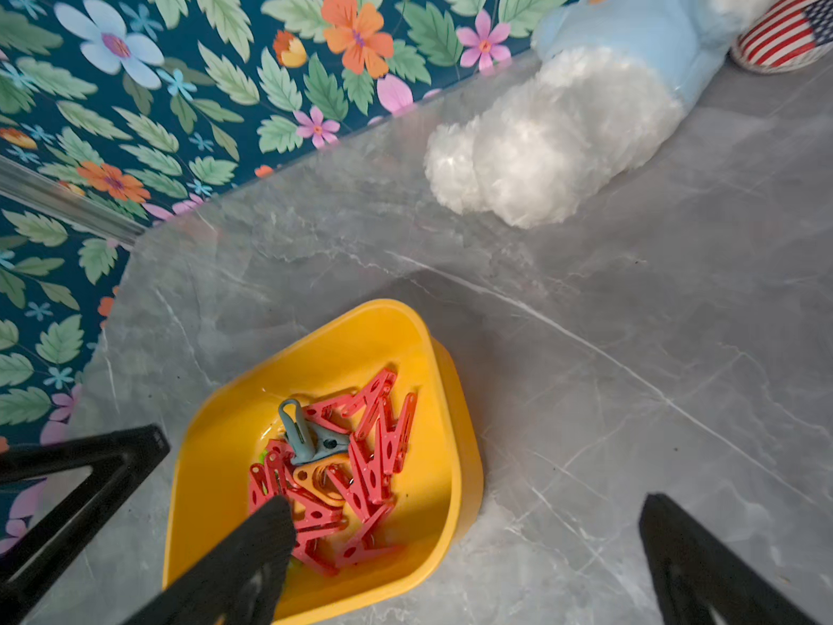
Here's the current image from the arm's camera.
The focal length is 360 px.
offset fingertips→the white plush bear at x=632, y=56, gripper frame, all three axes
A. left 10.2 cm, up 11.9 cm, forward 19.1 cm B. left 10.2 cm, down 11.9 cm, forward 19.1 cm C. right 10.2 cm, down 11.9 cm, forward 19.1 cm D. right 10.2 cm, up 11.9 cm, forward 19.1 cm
D
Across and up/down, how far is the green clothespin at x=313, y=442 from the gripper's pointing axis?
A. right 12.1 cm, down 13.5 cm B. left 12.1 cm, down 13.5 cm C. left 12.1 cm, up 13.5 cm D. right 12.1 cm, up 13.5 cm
B
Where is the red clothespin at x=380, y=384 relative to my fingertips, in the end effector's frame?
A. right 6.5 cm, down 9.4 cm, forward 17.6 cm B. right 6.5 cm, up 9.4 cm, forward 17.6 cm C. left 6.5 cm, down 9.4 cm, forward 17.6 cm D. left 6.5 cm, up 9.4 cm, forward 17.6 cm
C
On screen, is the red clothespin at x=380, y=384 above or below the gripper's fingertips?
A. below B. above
B
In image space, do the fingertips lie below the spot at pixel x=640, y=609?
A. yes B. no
B
